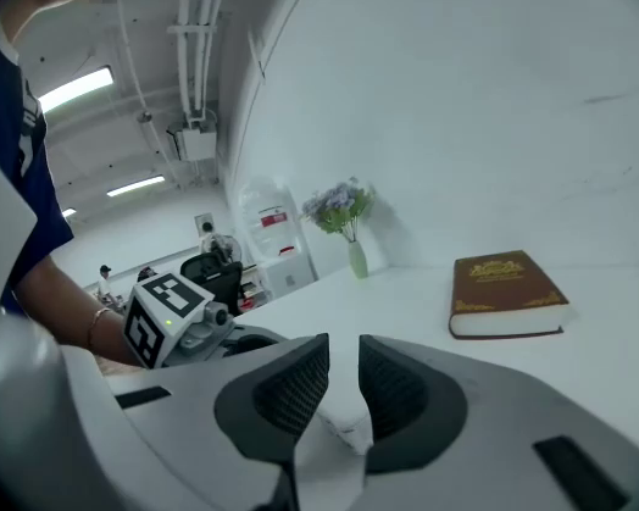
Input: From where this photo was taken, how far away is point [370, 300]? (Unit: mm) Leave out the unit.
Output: 446
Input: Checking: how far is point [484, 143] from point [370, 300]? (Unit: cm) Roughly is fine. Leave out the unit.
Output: 46
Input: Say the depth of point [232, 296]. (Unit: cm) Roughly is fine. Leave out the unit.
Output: 139
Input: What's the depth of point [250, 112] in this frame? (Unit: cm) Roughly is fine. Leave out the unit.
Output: 140
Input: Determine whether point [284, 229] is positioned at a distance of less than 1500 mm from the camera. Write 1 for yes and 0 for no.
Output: 1
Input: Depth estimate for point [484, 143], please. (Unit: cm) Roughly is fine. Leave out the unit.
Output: 26
